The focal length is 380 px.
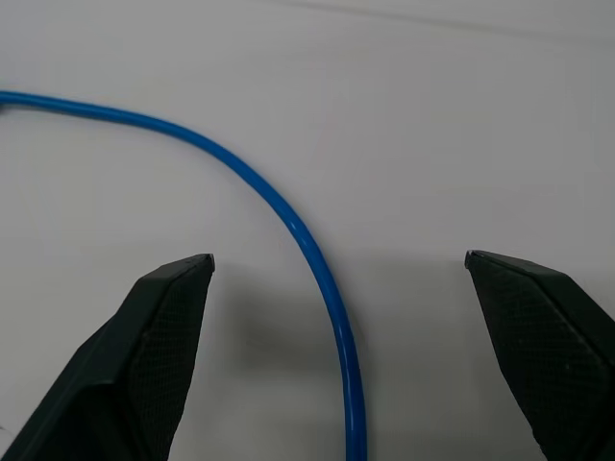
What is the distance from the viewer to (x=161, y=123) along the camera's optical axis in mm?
141

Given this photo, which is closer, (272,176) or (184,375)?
(184,375)

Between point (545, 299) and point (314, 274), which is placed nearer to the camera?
point (545, 299)

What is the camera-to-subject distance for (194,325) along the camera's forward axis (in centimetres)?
8.7

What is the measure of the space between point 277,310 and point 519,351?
0.06 m

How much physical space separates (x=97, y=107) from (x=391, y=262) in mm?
125

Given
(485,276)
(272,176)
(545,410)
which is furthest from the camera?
(272,176)

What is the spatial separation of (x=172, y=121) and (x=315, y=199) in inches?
2.60

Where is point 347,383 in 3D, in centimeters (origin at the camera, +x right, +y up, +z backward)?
(1.3, -4.0, -9.9)

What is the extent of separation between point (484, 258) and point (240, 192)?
0.08m

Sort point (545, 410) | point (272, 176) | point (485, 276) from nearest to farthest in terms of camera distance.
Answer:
point (545, 410) < point (485, 276) < point (272, 176)

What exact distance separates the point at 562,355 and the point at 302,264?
69 millimetres

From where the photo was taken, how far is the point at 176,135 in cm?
14.0

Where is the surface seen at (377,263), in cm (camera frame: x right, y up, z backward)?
(2.3, -1.0, -11.4)

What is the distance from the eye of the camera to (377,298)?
0.11 metres

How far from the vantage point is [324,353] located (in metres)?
0.11

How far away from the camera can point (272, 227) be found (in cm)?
12.1

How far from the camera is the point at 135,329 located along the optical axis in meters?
0.06

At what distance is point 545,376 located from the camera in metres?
0.07

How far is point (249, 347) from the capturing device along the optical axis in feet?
0.34

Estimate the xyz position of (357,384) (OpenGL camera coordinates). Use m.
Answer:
(0.015, -0.041, -0.099)
